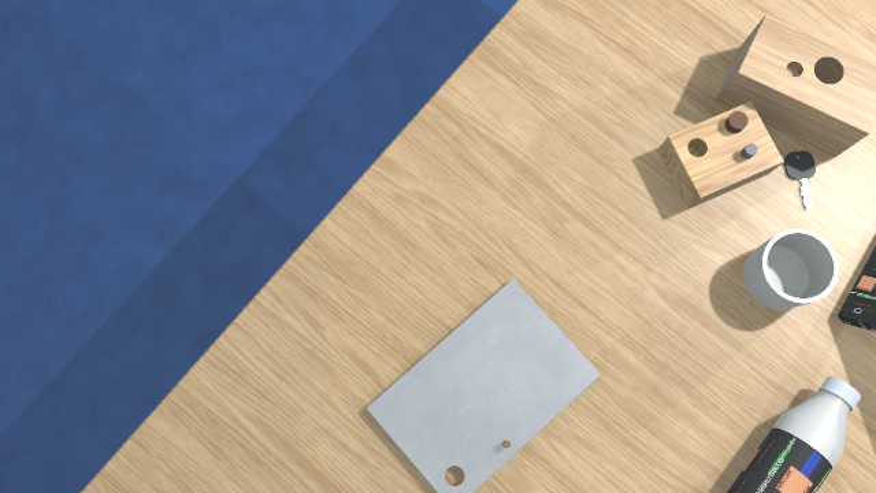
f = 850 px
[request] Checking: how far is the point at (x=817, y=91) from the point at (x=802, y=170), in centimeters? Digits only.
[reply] 8
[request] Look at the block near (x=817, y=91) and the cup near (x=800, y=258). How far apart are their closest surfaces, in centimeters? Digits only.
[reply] 10
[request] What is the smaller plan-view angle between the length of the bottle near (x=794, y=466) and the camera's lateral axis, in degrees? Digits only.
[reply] 51
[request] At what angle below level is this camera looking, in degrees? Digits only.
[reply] 78
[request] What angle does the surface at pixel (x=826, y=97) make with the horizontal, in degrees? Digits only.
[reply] 0
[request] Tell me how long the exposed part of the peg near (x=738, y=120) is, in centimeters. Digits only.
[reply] 1
